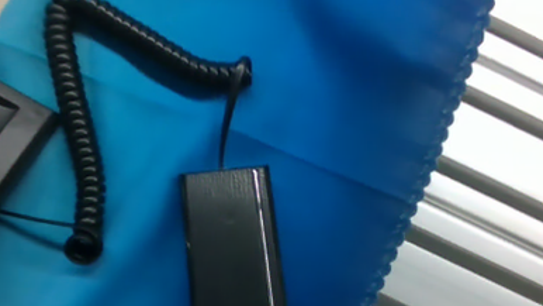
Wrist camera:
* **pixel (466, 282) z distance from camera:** 33.6 cm
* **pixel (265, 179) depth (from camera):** 31.0 cm
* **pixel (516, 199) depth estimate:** 34.1 cm
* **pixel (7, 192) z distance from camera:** 30.9 cm
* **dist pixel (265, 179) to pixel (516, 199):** 13.7 cm
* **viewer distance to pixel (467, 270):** 33.6 cm
